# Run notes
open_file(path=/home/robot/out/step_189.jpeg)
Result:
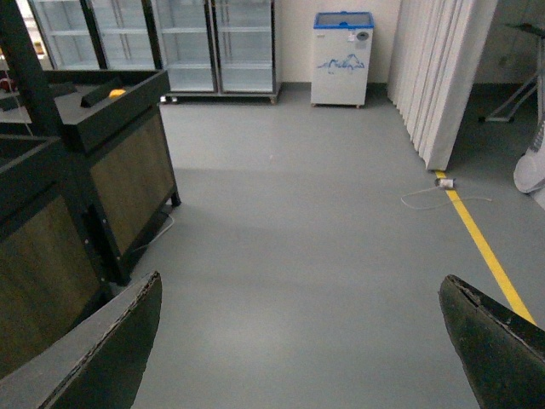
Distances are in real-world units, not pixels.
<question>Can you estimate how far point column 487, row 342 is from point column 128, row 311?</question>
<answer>8.6 cm</answer>
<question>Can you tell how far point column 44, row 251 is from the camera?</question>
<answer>95.0 cm</answer>
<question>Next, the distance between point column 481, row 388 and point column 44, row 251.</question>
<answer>111.5 cm</answer>
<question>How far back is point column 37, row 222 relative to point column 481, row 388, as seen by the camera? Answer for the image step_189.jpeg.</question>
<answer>84.1 cm</answer>
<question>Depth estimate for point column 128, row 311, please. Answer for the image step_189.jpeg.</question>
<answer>7.9 cm</answer>
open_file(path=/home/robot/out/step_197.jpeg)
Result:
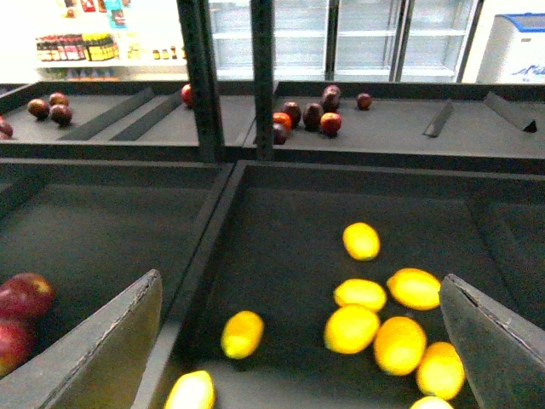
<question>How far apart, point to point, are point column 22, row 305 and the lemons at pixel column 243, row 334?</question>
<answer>36.2 cm</answer>
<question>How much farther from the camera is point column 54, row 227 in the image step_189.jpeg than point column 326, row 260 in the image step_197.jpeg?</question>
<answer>28.3 cm</answer>
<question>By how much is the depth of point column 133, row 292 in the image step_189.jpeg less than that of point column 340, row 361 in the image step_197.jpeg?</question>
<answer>42.7 cm</answer>
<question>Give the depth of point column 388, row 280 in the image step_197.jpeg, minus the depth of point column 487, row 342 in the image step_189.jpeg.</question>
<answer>54.6 cm</answer>
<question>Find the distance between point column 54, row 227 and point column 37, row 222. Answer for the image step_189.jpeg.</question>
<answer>6.1 cm</answer>
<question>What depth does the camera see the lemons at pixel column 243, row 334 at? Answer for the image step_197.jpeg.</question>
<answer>51.4 cm</answer>
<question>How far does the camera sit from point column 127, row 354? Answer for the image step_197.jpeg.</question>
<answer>8.0 cm</answer>
